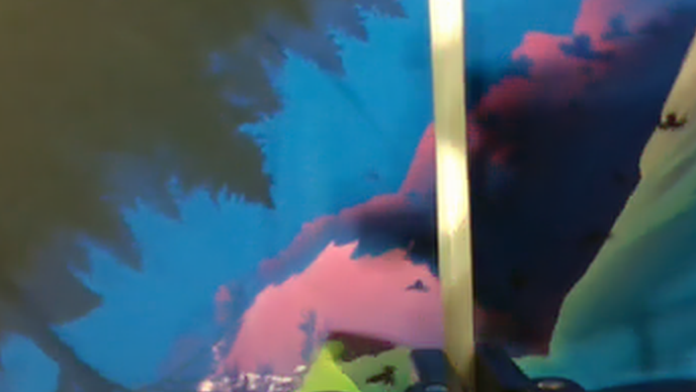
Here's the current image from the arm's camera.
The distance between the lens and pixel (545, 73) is 536 millimetres.
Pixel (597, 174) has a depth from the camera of 550 millimetres.
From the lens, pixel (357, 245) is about 549 millimetres away.
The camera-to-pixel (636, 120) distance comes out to 545 millimetres.
